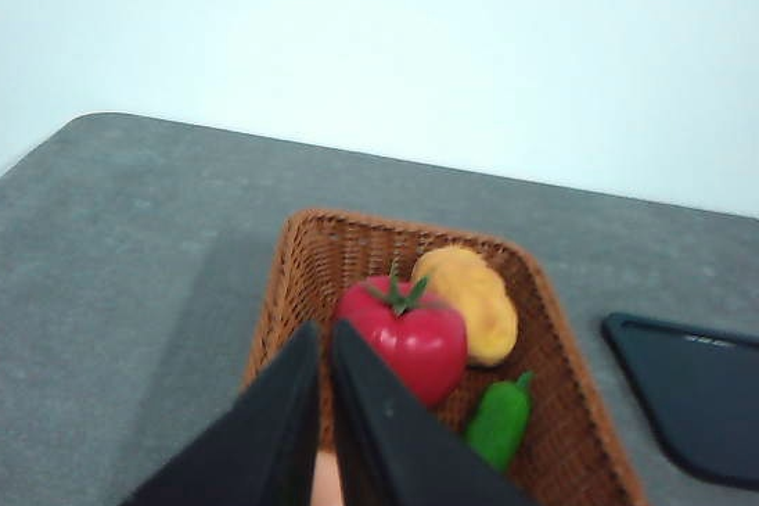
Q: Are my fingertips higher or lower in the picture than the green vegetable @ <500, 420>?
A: Higher.
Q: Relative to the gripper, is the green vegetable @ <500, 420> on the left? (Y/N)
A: N.
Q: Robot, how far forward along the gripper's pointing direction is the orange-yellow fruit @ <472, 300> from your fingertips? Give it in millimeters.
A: ~261 mm.
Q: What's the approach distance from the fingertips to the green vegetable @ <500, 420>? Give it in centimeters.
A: ~18.2 cm.
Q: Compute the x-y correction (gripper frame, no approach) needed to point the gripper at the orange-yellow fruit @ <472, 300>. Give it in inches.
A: 3.8 in right; 5.7 in down.
